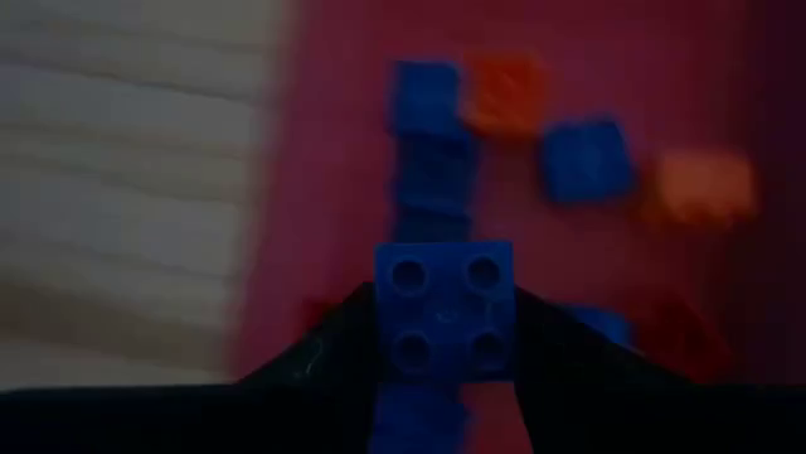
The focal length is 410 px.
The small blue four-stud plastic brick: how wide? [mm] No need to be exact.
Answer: 29
